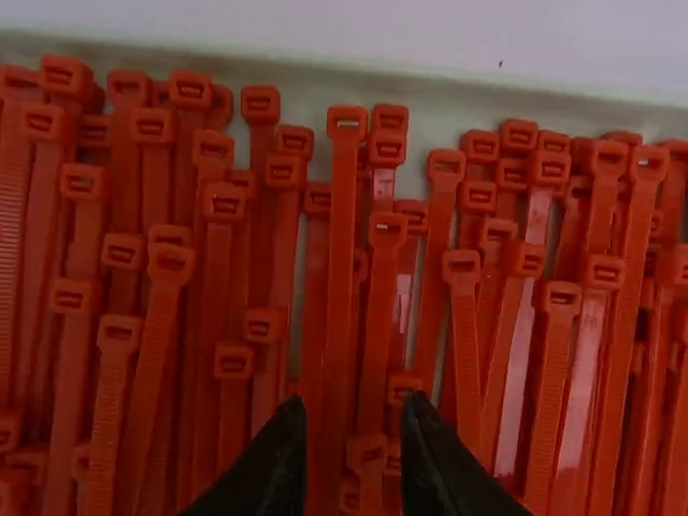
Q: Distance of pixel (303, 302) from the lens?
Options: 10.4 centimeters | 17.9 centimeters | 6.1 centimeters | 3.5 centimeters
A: 10.4 centimeters
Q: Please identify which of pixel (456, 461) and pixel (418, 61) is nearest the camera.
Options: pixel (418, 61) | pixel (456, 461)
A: pixel (456, 461)
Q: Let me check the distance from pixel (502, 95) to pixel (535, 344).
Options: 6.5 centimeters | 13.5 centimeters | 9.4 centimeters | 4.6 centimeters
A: 6.5 centimeters
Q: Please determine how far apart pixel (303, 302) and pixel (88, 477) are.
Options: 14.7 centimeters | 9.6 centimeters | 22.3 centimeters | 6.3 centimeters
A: 6.3 centimeters
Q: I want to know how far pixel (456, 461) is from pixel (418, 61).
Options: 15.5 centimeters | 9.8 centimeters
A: 9.8 centimeters
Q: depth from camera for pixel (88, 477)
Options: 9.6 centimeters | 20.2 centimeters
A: 9.6 centimeters
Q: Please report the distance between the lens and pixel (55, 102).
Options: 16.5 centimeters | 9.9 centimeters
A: 9.9 centimeters
